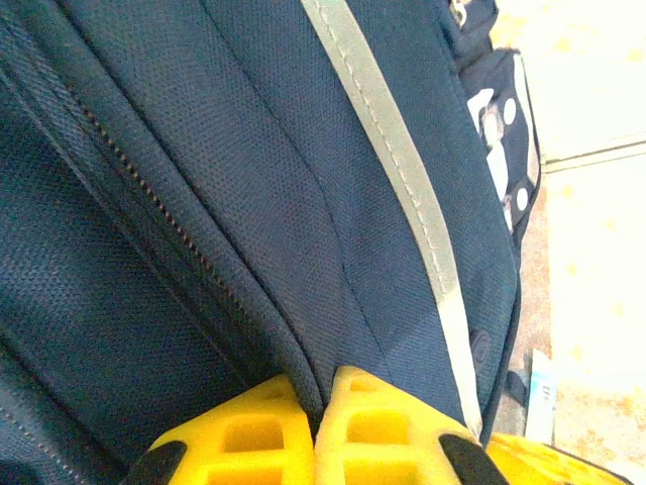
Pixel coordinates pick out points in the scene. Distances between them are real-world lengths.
The direct distance between the spot at pixel column 147, row 268 and the spot at pixel column 539, row 295 works out to 26 inches.
In this image, the depth of the spot at pixel column 156, row 411 is roughly 3 inches.
Along the camera's viewing axis, the spot at pixel column 142, row 416 is 3 inches out.
